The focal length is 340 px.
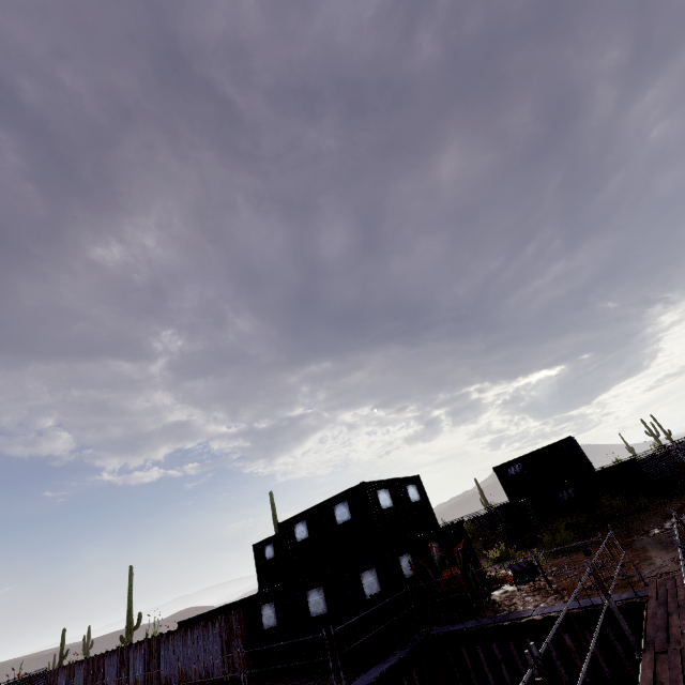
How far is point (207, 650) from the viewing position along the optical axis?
604 inches

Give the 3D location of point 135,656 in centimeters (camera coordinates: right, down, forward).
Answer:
(-1172, 1777, 1938)

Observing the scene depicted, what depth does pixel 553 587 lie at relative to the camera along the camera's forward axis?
11.1 m

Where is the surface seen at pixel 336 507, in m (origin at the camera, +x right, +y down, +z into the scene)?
(-0.26, 7.42, 15.38)

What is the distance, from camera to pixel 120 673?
65.9 feet

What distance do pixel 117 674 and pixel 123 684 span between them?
114cm

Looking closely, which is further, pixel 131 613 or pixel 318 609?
pixel 131 613

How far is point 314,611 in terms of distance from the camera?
472 inches

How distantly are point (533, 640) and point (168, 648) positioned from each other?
17.9 meters

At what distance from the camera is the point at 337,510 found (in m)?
15.3

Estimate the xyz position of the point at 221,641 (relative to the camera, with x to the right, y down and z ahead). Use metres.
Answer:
(-5.26, 12.97, 14.84)

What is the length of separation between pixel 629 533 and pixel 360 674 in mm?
14209

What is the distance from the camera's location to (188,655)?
1612 centimetres

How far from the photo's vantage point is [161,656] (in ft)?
57.9

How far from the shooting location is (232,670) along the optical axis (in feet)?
46.0

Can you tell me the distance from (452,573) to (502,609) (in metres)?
1.69

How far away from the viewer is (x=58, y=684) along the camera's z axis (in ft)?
85.9

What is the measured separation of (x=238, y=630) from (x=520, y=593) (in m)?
11.3

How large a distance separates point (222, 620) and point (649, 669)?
15.8 meters

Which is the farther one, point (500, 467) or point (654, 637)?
point (500, 467)

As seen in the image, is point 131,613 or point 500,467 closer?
point 500,467

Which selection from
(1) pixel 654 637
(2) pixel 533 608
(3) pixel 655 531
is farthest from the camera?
(3) pixel 655 531

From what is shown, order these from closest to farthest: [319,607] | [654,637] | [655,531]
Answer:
1. [654,637]
2. [319,607]
3. [655,531]
